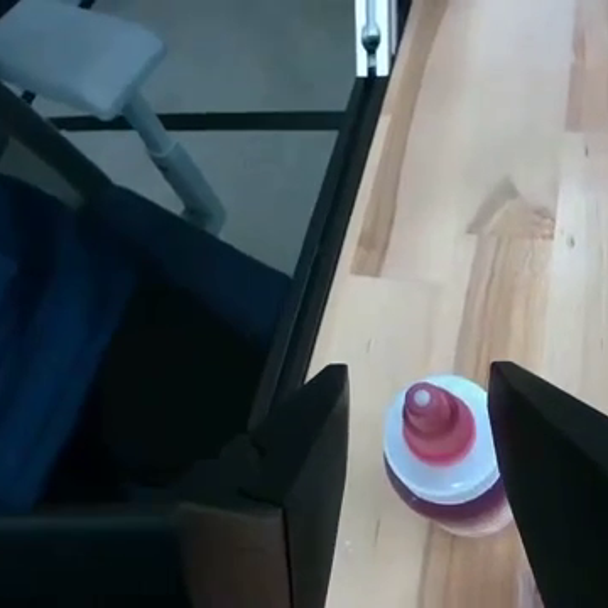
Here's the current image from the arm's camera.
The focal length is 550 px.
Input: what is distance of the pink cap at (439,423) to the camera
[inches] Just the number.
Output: 4.4
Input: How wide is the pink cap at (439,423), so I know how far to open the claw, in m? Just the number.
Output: 0.015
